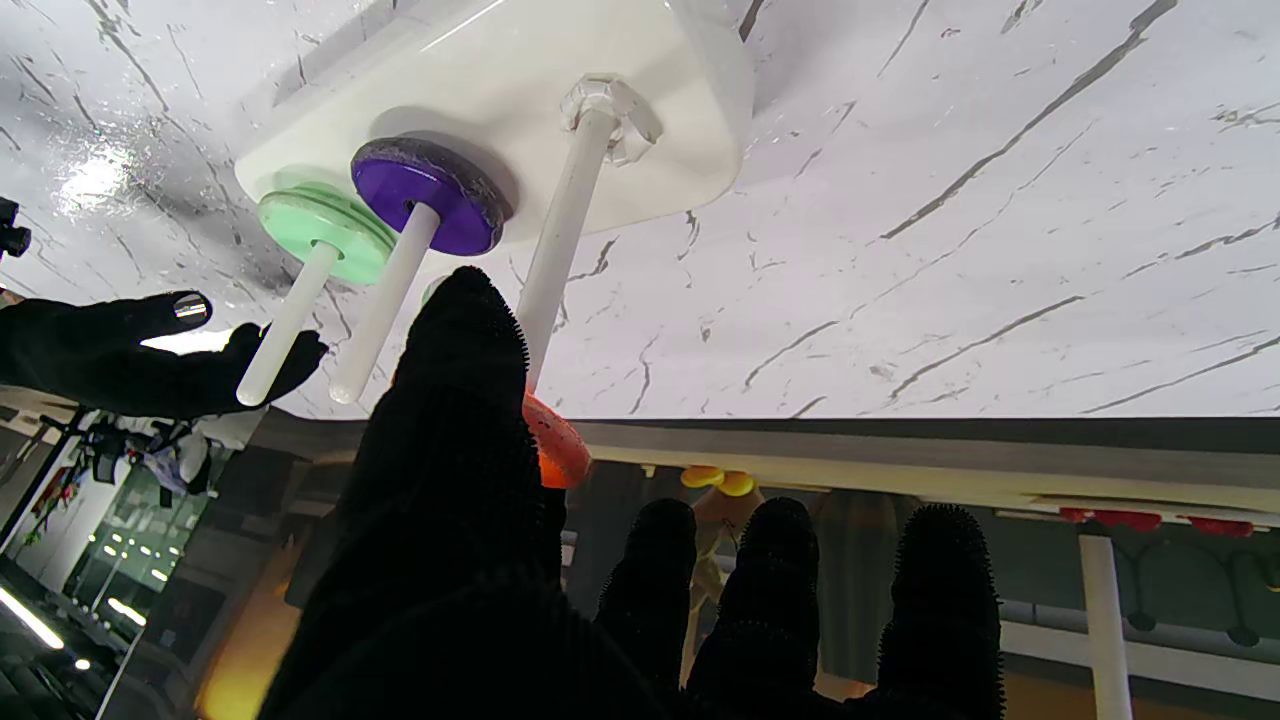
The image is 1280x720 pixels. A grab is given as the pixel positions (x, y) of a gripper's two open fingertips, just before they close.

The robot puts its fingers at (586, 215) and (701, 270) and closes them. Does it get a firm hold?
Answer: No

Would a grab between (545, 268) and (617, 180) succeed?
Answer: Yes

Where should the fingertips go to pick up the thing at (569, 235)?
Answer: [[483, 168], [648, 267]]

